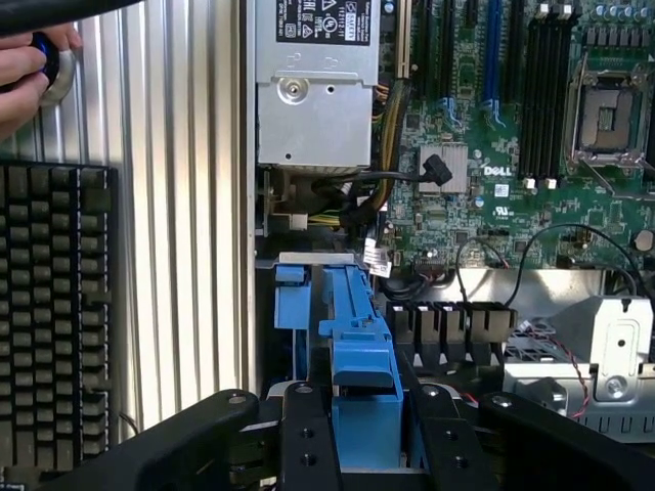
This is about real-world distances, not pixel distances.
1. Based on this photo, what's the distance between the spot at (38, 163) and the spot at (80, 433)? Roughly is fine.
258 mm
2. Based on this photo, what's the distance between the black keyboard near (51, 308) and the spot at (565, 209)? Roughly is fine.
495 mm
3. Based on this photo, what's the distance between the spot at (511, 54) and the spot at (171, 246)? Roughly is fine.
367 mm
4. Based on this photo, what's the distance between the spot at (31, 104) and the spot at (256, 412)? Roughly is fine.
360 mm
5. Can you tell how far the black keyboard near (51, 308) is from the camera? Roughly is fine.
Depth: 367 mm.
